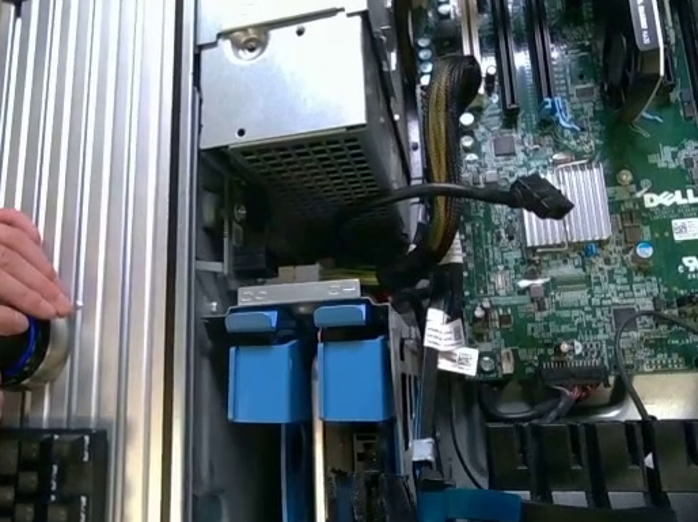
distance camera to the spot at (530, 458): 8.5in.
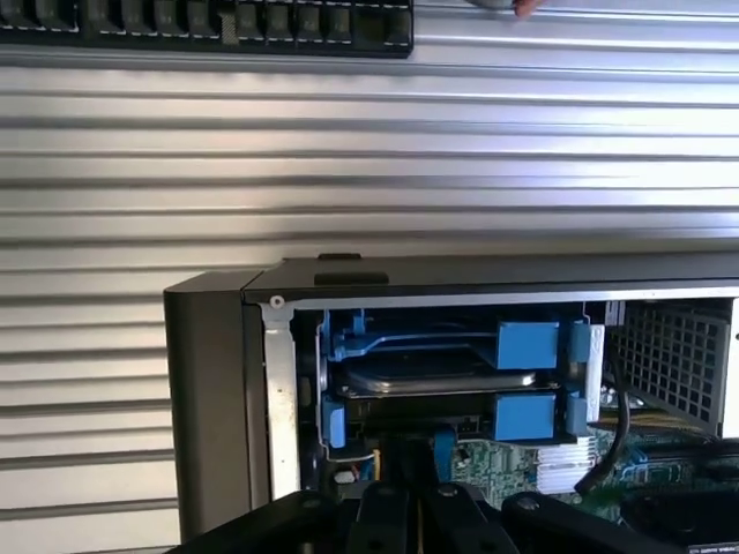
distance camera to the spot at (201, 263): 13.1in.
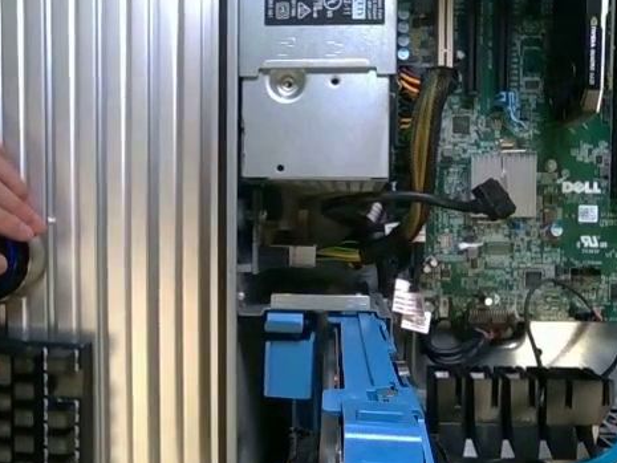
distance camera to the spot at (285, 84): 8.9in.
